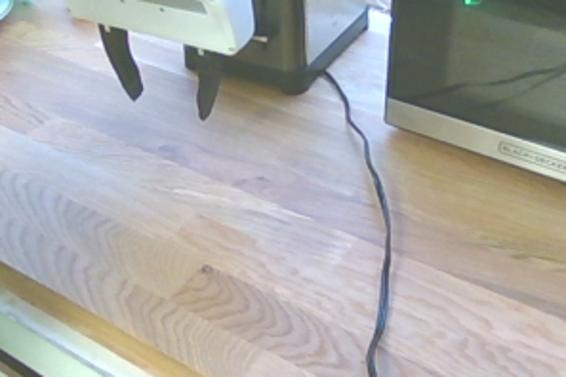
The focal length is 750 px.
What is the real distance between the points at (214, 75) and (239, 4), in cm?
10.0
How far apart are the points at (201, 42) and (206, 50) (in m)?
0.015
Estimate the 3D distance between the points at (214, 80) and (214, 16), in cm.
9.5
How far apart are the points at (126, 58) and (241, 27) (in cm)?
15.5
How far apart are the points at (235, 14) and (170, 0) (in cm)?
6.7
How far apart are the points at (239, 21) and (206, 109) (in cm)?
12.5
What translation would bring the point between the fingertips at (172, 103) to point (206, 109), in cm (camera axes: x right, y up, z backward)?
4.1, -0.5, 3.3
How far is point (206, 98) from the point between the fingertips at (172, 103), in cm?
6.1
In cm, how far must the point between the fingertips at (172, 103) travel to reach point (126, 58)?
6.7
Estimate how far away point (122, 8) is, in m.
0.710
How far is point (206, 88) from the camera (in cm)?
73.4
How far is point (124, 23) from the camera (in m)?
0.721
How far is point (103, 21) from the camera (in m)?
0.734
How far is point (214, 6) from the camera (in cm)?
65.4
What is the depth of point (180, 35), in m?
0.698
